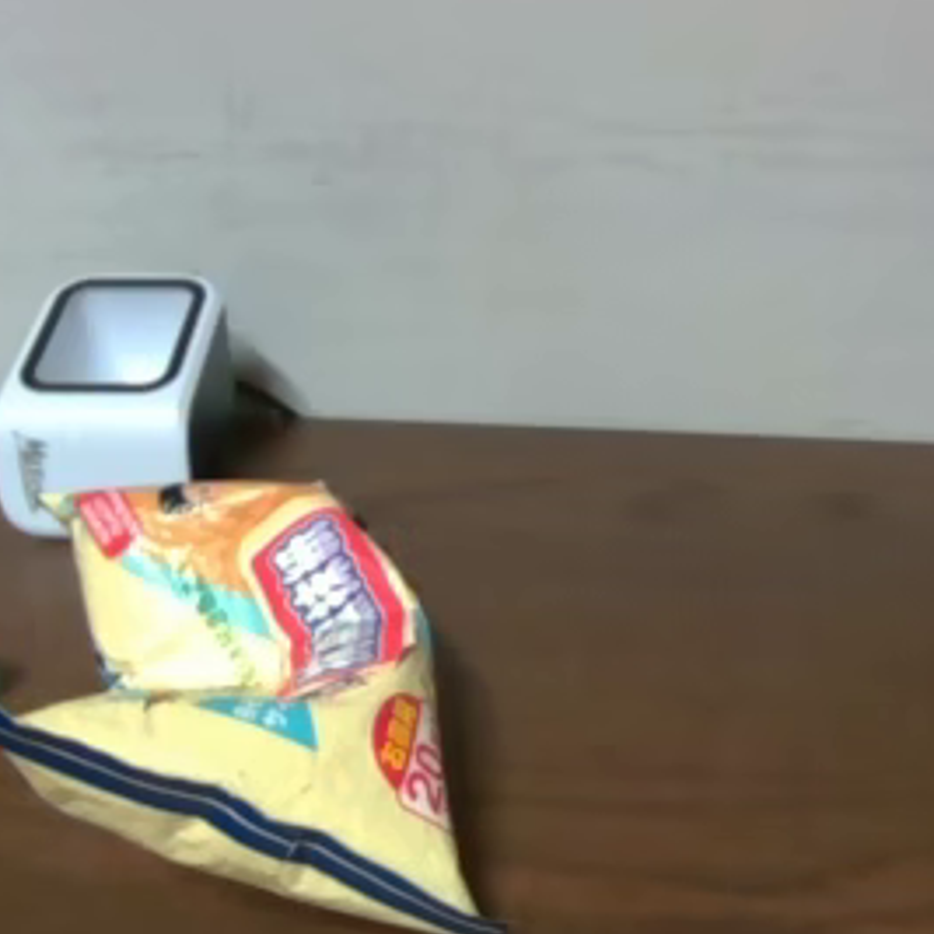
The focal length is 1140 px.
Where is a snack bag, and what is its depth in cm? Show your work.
Position in the image: (250, 603)
Edges: (85, 589), (407, 589)
Apparent span = 407 - 85 = 322 px
Physical span ≈ 10.7 cm
Depth = focal length × physical span / apparent span = 1140 × 10.7 / 322 = 37.9 cm
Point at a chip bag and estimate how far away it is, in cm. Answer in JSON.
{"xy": [260, 767], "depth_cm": 27.8}
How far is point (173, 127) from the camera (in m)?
0.554
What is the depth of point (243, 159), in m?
0.559
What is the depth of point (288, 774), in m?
0.280
